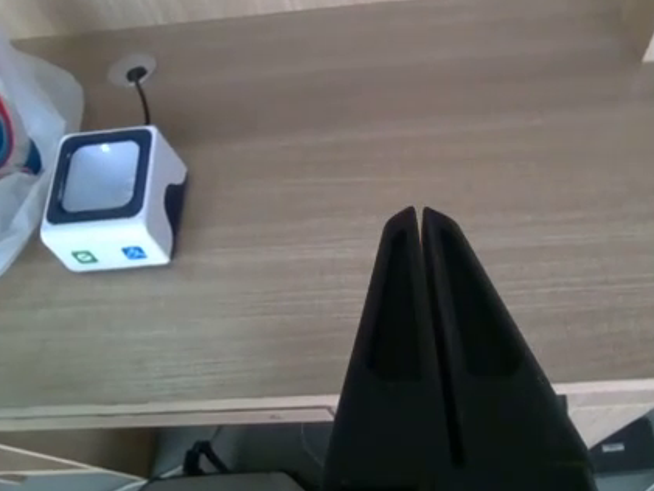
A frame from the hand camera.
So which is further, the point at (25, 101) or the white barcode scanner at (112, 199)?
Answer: the point at (25, 101)
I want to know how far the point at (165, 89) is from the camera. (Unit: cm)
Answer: 60.0 centimeters
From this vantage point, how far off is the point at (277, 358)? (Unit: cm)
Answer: 40.6 centimeters
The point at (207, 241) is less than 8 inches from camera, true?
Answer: no
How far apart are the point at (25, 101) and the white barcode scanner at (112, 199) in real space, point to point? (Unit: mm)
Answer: 171 millimeters
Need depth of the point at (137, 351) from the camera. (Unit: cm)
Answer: 42.8 centimeters
